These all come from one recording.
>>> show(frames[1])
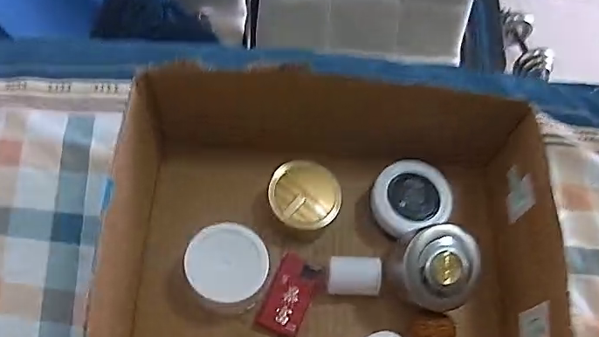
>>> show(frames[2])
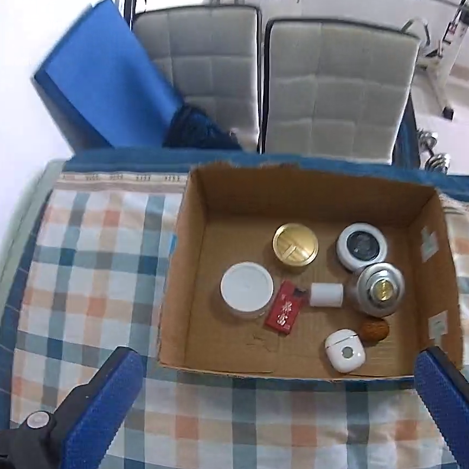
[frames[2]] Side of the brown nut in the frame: right.
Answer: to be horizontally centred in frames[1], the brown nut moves left.
